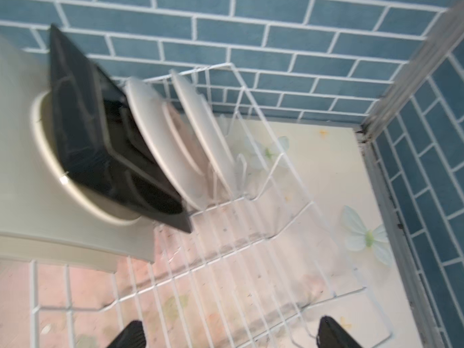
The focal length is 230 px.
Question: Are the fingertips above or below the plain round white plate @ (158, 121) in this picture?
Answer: The fingertips appear below the plain round white plate @ (158, 121) in the picture.

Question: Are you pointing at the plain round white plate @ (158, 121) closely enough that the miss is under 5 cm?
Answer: No.

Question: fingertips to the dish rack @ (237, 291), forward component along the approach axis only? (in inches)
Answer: Looks like 7.5 in.

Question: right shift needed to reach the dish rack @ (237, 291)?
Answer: Yes.

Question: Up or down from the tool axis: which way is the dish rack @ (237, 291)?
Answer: You'd move down.

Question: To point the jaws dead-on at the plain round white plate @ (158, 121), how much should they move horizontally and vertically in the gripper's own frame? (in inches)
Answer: Shift 3.1 in left and 1.7 in up.

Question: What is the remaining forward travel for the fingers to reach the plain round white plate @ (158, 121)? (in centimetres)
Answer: Still 22.2 cm.

